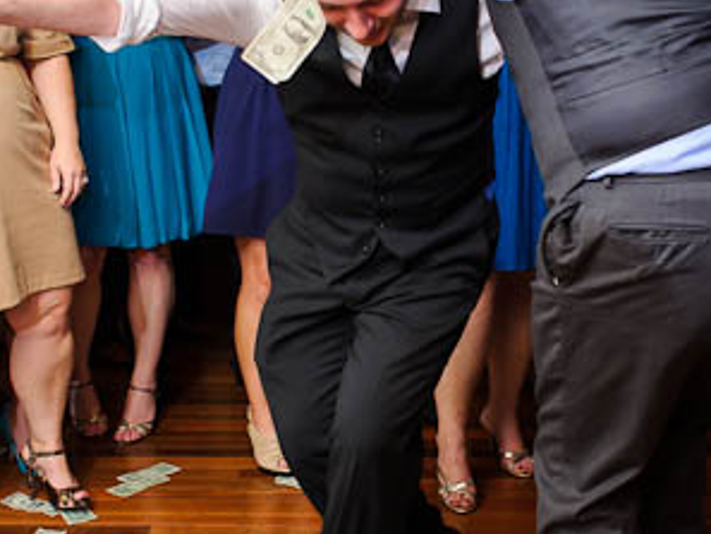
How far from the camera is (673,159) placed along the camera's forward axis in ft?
5.97

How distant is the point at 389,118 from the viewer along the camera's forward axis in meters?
2.20

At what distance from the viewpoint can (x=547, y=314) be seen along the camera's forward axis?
6.44ft

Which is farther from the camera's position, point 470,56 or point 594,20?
point 470,56

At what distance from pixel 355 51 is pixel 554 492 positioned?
77cm

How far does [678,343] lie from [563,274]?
190 millimetres

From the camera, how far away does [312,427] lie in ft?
7.64

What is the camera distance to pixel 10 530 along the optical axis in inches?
125

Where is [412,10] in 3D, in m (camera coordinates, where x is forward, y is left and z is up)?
(2.15, -0.09, 0.42)

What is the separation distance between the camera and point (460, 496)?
3.29 m

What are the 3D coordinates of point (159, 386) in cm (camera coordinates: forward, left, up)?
(420, 62, -38)

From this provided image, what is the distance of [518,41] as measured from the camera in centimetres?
188

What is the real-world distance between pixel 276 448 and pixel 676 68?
201cm

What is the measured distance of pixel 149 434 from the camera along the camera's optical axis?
3.91 meters

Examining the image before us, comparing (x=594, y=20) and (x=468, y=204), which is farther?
(x=468, y=204)

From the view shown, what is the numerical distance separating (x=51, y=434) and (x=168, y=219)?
0.72 meters

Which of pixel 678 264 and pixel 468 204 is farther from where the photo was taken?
pixel 468 204

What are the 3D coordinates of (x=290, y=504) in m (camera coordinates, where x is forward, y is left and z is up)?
(3.36, 0.16, -0.60)

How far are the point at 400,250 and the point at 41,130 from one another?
1189 mm

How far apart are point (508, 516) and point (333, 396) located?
43.0 inches

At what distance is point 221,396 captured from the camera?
4300 millimetres
